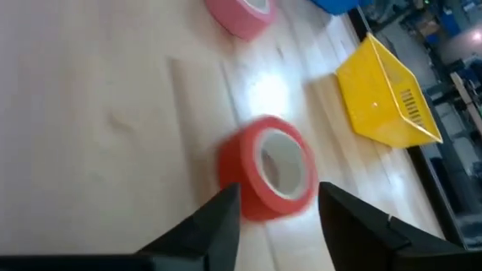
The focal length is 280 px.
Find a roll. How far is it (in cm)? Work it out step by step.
Pixel: (245, 16)
Edges: (217, 20), (272, 20)
Apparent size = 272 − 217 = 55 px
Real size ≈ 4.5 cm
Distance from the camera = focal length × real size ÷ apparent size = 280 × 4.5 ÷ 55 = 22.9 cm
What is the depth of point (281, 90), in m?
0.24
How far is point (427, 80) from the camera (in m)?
3.03
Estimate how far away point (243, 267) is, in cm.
14.8
